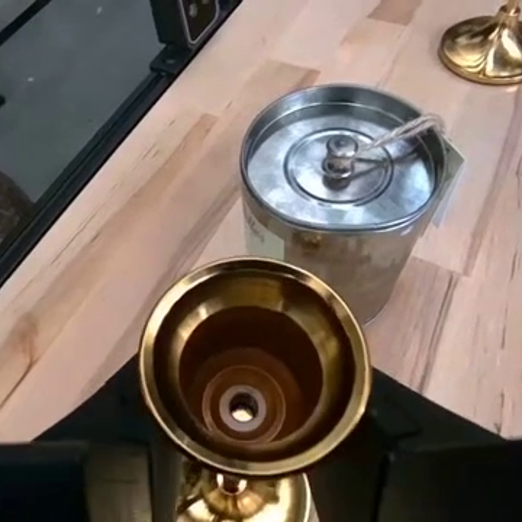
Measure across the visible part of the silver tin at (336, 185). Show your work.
Actual size ≈ 7.6 cm
Endpoints: (247, 135), (421, 233)
Apparent size = √((421 - 247)² + (233 - 135)²) = 200 px
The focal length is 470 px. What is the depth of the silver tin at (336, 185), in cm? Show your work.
Depth = focal length × actual size / apparent size = 470 × 7.6 / 200 = 17.9 cm
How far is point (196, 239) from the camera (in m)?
0.276
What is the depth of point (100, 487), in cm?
3.7
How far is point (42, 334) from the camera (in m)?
0.259
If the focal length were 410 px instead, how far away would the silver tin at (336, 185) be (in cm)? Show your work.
Depth = focal length × actual size / apparent size = 410 × 7.6 / 200 = 15.6 cm
